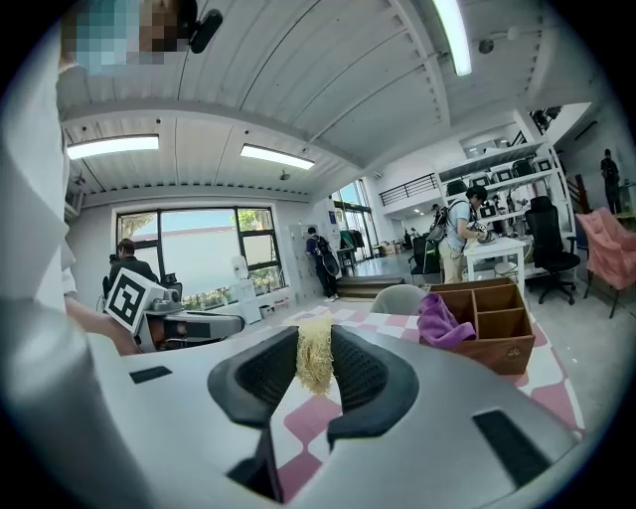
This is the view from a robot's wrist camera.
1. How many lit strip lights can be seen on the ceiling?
There are three lit strip lights on the ceiling.
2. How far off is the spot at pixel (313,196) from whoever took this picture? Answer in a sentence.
The camera is separated from the spot at pixel (313,196) by 13.7 ft.
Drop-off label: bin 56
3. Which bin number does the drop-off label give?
The label gives bin 56.
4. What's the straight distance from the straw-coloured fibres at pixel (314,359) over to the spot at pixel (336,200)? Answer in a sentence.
A string stretched from the straw-coloured fibres at pixel (314,359) to the spot at pixel (336,200) would measure 17.0 ft.
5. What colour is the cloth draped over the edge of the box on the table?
Purple
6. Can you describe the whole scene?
A gripper holds a pale, stringy bundle above a table with a checked cover, where a divided box also sits. Behind it is a bright, white-walled workspace with large windows, shelves, desks and chairs. Several people are sitting or standing around the room.
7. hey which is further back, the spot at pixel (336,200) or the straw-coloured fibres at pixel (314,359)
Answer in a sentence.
Comparing the spot at pixel (336,200) with the straw-coloured fibres at pixel (314,359), the object at greater depth is the spot at pixel (336,200).
